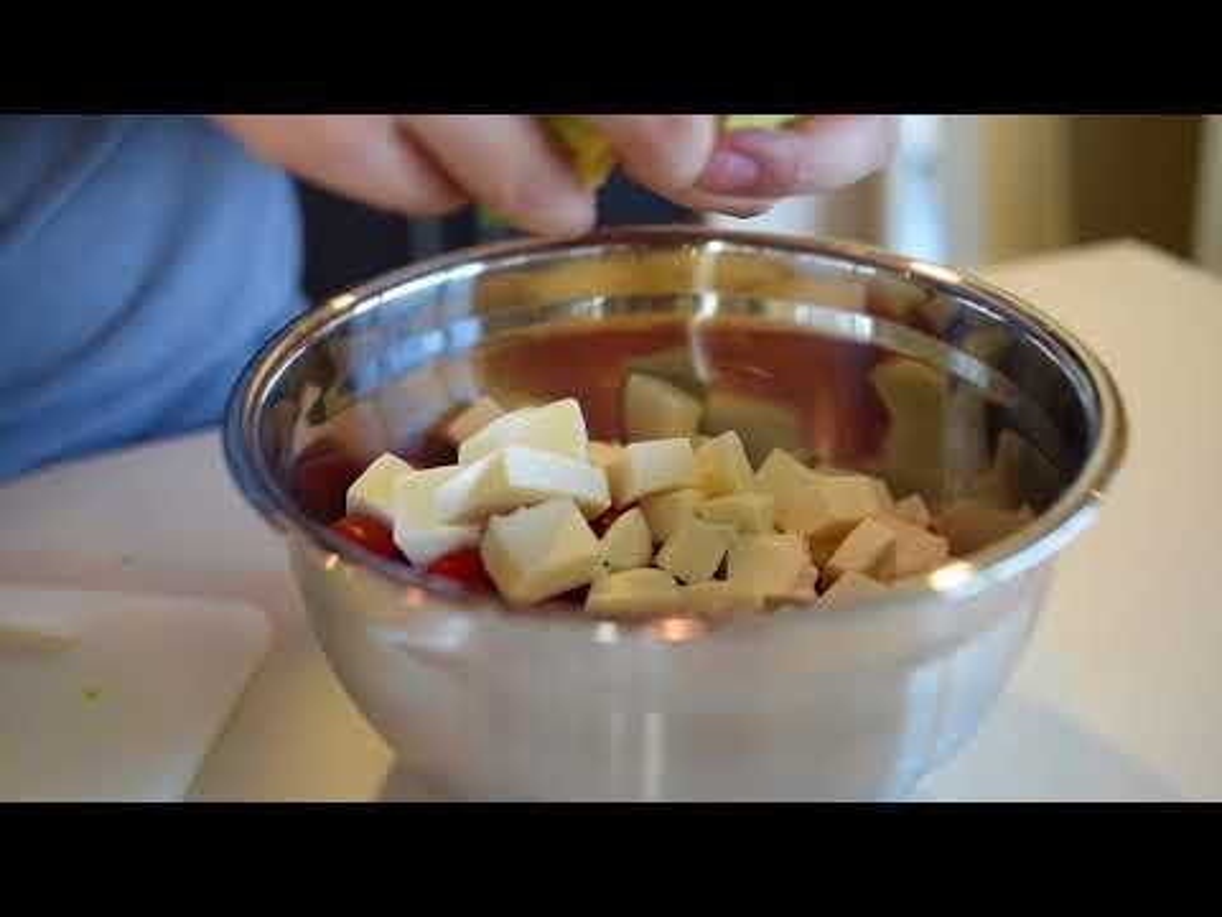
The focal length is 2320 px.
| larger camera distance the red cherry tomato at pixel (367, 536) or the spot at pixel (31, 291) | spot at pixel (31, 291) |
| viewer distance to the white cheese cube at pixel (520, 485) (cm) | 59.4 |
